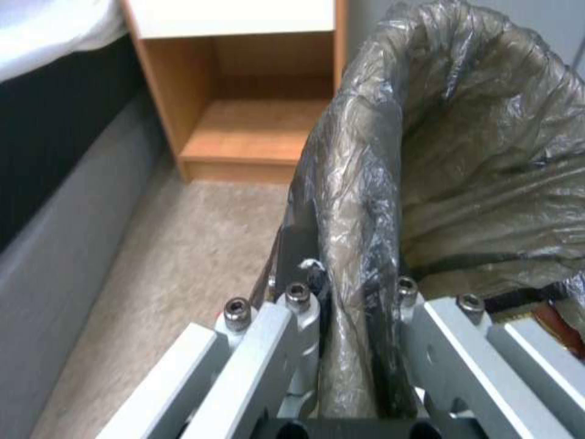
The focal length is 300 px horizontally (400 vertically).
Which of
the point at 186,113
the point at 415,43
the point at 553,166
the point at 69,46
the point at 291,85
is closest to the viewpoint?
the point at 415,43

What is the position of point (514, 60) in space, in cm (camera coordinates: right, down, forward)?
(12.6, -6.9, 16.9)

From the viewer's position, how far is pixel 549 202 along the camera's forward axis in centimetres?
20.9

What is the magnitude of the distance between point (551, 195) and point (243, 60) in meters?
0.790

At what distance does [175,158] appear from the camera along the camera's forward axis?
69.2cm

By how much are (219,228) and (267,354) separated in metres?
0.586

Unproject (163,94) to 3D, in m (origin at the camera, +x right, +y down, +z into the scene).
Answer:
(-0.271, -0.200, 0.620)

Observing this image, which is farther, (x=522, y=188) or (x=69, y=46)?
(x=69, y=46)

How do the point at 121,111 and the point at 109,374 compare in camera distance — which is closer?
the point at 109,374

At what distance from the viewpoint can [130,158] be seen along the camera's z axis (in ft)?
2.117

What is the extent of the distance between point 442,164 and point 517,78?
5.6 cm

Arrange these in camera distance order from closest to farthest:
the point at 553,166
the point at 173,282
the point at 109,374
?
1. the point at 553,166
2. the point at 109,374
3. the point at 173,282

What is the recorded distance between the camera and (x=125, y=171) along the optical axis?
630 mm

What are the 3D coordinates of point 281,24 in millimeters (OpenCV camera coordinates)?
(-18, -245, 492)

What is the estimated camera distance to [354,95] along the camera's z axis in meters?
0.125

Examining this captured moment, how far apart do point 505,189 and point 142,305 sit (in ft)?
1.851

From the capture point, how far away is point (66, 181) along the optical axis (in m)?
0.478

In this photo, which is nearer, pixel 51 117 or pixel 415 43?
pixel 415 43

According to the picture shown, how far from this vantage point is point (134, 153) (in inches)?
26.15

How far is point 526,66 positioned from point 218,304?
49.4cm

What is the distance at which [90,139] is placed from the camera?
1.725ft

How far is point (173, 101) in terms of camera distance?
65.7 centimetres
